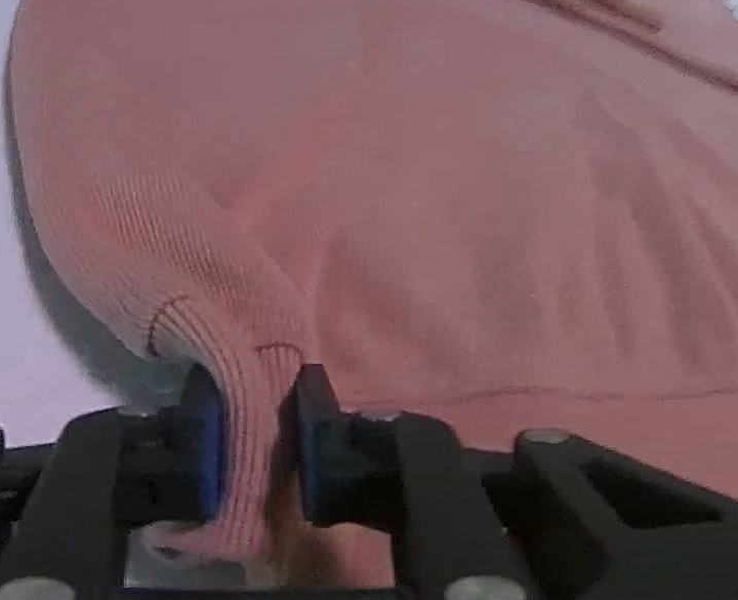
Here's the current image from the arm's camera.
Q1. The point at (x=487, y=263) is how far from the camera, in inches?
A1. 9.0 inches

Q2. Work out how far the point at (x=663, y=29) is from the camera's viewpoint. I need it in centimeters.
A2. 46.0 centimeters

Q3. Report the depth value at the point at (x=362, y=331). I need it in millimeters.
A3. 193 millimeters

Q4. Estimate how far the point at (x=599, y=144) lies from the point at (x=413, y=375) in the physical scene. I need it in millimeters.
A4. 167 millimeters

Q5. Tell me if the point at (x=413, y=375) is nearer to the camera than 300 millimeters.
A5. Yes

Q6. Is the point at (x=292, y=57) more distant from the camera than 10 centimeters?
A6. Yes

